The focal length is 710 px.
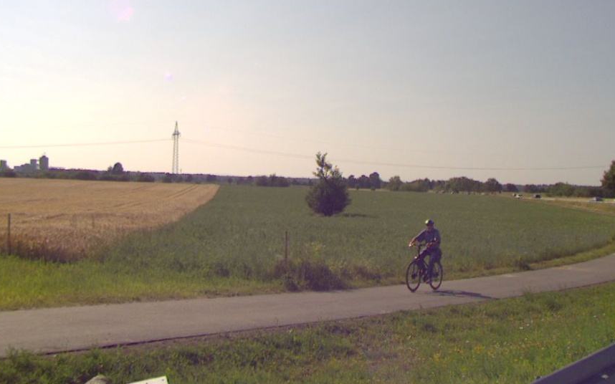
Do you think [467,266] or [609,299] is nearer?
[609,299]

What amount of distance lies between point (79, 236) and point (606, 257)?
25211mm

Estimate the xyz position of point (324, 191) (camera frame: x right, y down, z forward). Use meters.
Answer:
(1.68, -0.03, 75.52)

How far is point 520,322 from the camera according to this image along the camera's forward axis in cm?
1325

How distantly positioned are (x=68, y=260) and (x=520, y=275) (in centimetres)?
1405

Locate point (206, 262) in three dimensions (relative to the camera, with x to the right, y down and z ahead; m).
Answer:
(-2.41, 1.61, 16.74)

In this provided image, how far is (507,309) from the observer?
47.9 feet

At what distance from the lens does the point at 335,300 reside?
14163 millimetres

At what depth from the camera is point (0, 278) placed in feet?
48.0

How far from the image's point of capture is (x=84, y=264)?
1746cm

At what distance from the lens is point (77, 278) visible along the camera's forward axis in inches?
580

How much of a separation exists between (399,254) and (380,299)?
968 centimetres

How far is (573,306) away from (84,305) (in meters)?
10.3

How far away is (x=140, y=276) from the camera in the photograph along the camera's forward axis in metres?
16.5

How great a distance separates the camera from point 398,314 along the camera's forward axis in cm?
1214

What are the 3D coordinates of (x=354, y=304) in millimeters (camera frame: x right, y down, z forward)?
(871, 2063, 13619)

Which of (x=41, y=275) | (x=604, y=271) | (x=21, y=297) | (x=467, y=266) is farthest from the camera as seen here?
(x=604, y=271)

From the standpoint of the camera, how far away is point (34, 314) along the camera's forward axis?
404 inches

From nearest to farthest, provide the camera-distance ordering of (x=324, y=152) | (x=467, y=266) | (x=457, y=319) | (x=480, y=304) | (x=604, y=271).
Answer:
(x=457, y=319) < (x=480, y=304) < (x=467, y=266) < (x=604, y=271) < (x=324, y=152)

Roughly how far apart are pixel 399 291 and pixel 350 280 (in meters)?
1.51

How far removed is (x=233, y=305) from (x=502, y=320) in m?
4.86

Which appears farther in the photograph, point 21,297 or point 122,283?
point 122,283

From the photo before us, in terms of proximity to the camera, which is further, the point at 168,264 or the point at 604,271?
the point at 604,271
